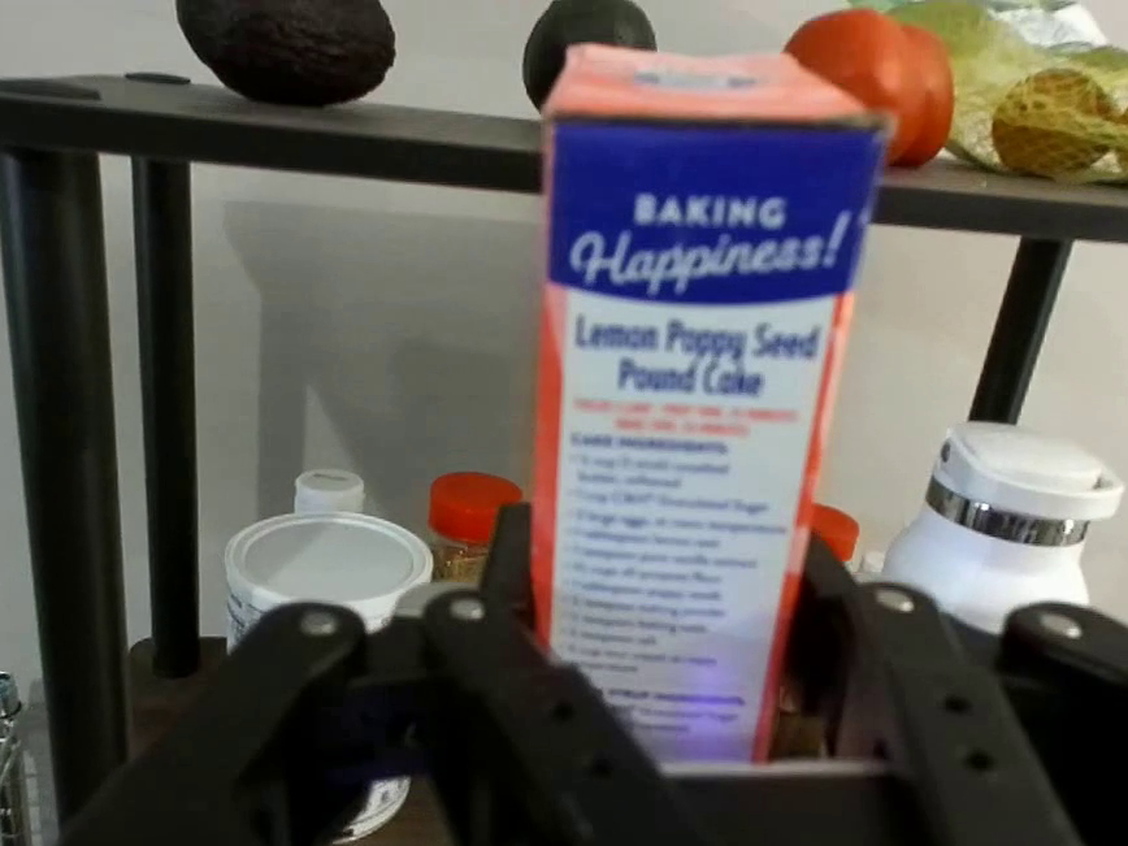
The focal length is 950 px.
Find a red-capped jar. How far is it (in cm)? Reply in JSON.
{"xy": [471, 495], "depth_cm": 56.0}
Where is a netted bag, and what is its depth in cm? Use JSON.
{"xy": [1083, 112], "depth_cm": 42.8}
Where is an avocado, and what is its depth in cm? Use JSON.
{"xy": [291, 50], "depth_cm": 37.3}
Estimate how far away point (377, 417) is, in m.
0.730
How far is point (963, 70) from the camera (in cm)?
46.2
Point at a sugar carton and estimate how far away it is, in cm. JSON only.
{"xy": [712, 151], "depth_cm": 10.0}
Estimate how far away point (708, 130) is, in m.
0.099
